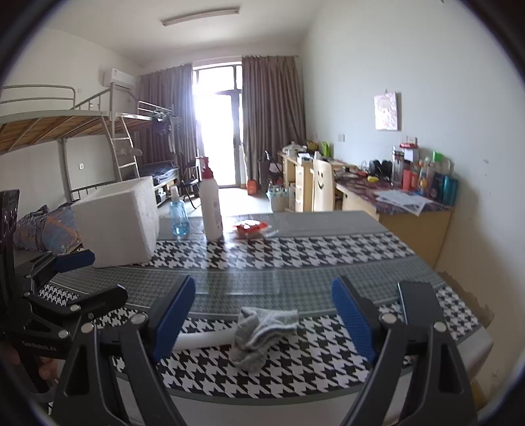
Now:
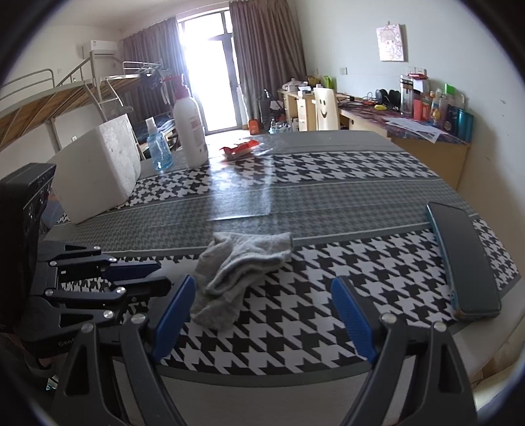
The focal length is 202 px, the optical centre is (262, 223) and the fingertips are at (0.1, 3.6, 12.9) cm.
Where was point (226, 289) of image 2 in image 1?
[260, 346]
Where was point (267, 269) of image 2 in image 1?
[284, 334]
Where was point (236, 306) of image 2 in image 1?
[263, 356]
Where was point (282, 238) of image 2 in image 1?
[292, 314]
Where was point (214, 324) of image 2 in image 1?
[250, 368]
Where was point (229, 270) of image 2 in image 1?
[261, 335]
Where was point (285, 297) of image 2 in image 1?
[293, 351]
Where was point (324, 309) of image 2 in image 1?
[318, 358]
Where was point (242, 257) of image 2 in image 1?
[269, 326]
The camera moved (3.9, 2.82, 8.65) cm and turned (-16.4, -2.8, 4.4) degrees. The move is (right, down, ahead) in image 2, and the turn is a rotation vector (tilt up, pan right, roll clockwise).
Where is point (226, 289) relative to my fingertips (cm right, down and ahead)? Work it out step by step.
In image 1: (260, 346)
Lens distortion: large, but it has little effect on this depth
Corrected for the turn = (260, 346) rotated by (16.4, 2.8, -4.4) degrees = (276, 277)
Shift in x = 276 - 226 = 50 px
Pixels from centre = 276 - 262 = 14 px
Depth = (focal length * move right - pixels from centre * move ahead) / shift = (202 * 3.9 - 14 * 8.65) / 50 = (787.8 - 121.1) / 50 = 666.7 / 50 = 13.3 cm
Right of the camera: about -2.5 cm
Down from the camera: about 4.6 cm
Offset = (right, down, depth) - fingertips = (-2.5, 4.6, 13.3) - (0.1, 3.6, 12.9) = (-2.6, 1.0, 0.4) cm
Would the fingertips close on that exact spot? maybe
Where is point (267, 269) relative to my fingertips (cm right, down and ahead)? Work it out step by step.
In image 1: (284, 334)
Lens distortion: too large to triangulate
Depth by eye: about 14.0 cm
Right of the camera = (x - centre x) * depth / focal length = (267 - 262) * 14.0 / 202 = 0.3 cm
Down from the camera = (y - centre y) * depth / focal length = (269 - 223) * 14.0 / 202 = 3.2 cm
Offset = (right, down, depth) - fingertips = (0.3, 3.2, 14.0) - (0.1, 3.6, 12.9) = (0.2, -0.4, 1.1) cm
Would the fingertips close on that exact spot? maybe
